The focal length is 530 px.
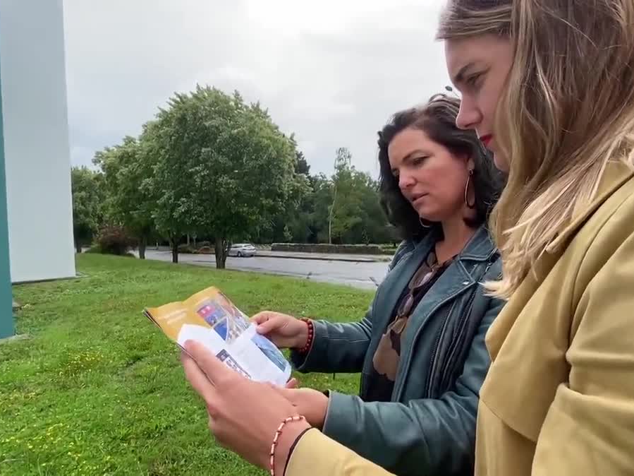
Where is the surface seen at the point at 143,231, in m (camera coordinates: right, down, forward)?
(-9.69, -0.33, 29.70)

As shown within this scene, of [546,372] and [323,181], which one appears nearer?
[546,372]

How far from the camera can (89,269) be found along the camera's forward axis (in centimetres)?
1927

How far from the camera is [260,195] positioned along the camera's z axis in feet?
62.9

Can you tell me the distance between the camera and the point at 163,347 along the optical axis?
6.42m

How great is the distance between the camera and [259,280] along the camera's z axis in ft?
43.5

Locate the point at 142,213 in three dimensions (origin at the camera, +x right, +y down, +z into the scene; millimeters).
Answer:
(-7788, -1082, 23677)

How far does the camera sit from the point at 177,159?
64.2 feet

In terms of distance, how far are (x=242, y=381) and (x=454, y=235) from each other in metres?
0.95

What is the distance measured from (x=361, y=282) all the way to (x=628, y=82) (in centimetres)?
1591

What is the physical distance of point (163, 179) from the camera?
20043mm

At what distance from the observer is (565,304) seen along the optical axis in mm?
632

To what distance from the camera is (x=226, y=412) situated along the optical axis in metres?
1.03

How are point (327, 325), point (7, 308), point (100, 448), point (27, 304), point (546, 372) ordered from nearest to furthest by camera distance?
point (546, 372)
point (327, 325)
point (100, 448)
point (7, 308)
point (27, 304)

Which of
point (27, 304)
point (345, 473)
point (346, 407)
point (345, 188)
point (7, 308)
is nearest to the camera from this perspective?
point (345, 473)

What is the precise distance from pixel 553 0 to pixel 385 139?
1.17m

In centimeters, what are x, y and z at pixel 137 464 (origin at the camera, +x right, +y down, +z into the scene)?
(-117, 147, 347)

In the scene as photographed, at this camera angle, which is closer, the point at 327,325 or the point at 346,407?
the point at 346,407

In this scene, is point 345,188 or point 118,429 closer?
point 118,429

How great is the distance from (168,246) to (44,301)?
47.2 meters

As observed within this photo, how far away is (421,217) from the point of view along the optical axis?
5.97ft

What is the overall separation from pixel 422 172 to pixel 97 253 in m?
37.4

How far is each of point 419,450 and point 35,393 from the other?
465cm
